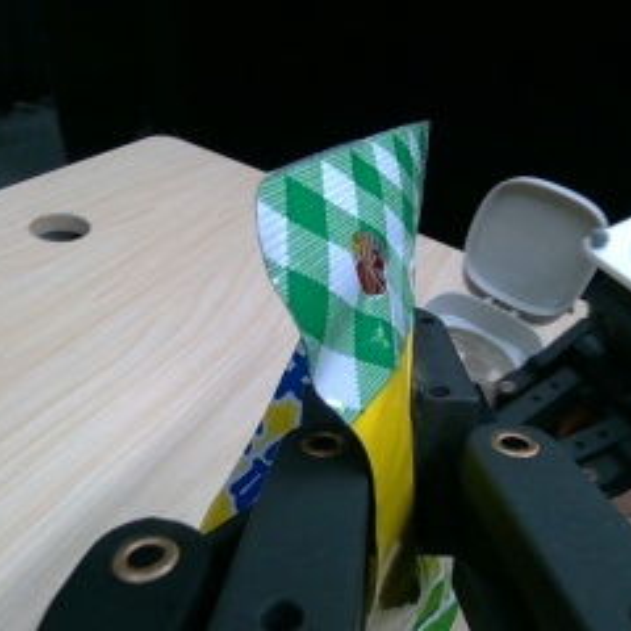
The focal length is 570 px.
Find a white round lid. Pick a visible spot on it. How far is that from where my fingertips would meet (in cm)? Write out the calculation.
Where the fingertips would meet: pixel (382, 353), depth ~ 11.4 cm
White round lid: pixel (529, 269), depth ~ 34.8 cm
Forward = object depth - fingertip depth = 34.8 - 11.4 = 23.4 cm
Right of the fingertips ~ 10.9 cm
Down from the fingertips ~ -3.5 cm
Distance = sqrt(forward**2 + right**2 + down**2) = sqrt(23.4**2 + 10.9**2 + (-3.5)**2) = 26.1 cm
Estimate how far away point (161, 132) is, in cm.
139.8
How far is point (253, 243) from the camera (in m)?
0.550
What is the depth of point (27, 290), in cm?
42.9
